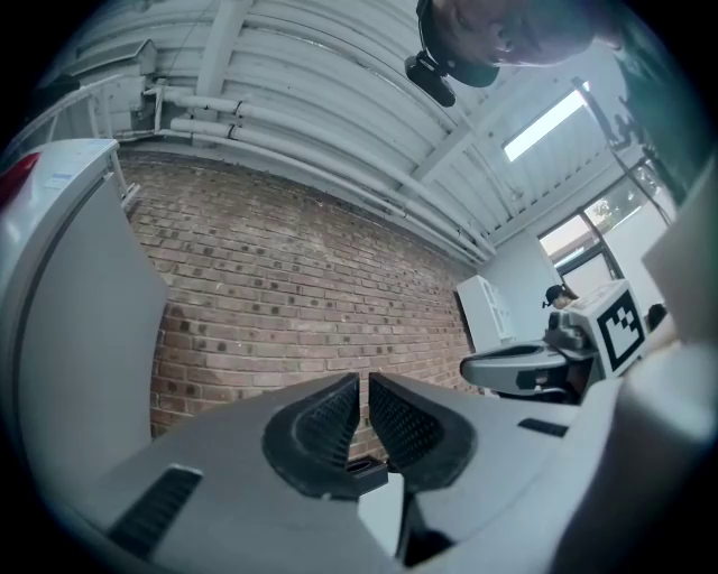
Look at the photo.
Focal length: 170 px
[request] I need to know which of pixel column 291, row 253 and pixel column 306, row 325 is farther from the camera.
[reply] pixel column 291, row 253
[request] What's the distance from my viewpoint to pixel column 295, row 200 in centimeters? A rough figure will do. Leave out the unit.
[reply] 103
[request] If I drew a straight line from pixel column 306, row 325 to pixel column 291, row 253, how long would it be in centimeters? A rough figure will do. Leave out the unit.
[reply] 39
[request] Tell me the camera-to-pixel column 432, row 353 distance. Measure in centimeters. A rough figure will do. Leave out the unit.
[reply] 109
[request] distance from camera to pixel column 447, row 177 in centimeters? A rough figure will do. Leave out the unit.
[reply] 148
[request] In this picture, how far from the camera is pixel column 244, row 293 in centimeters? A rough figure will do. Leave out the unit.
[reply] 64
